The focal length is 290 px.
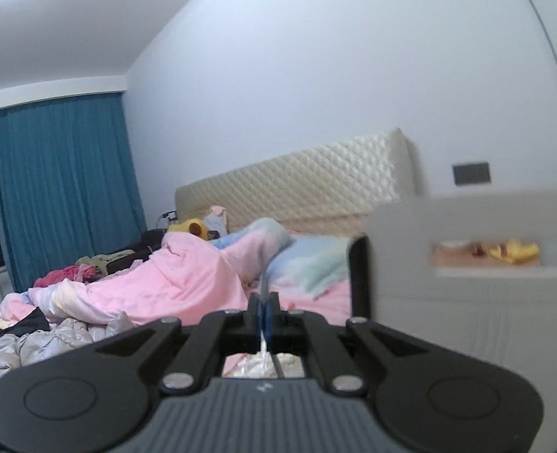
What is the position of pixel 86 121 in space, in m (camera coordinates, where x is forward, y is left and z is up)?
(2.484, 2.080, 1.165)

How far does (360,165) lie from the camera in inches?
48.16

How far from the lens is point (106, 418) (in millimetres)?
38

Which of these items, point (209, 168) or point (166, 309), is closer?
point (166, 309)

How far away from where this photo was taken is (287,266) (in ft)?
3.46

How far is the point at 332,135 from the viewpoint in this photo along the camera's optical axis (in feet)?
4.53

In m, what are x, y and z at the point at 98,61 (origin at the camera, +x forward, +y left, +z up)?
(2.183, 1.836, 1.739)

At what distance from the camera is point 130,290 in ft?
2.85

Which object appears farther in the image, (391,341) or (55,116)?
(55,116)

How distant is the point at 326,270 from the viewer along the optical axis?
986 mm

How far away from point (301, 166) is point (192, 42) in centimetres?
143.9

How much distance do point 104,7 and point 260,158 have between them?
1842mm

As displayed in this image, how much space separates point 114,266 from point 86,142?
142.3 centimetres

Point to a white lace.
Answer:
[264,346]

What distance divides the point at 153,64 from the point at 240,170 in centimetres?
161.5

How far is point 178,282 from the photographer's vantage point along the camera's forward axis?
2.943 feet

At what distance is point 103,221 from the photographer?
2599 millimetres

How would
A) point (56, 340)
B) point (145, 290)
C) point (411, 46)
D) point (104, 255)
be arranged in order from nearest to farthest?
point (56, 340)
point (145, 290)
point (411, 46)
point (104, 255)
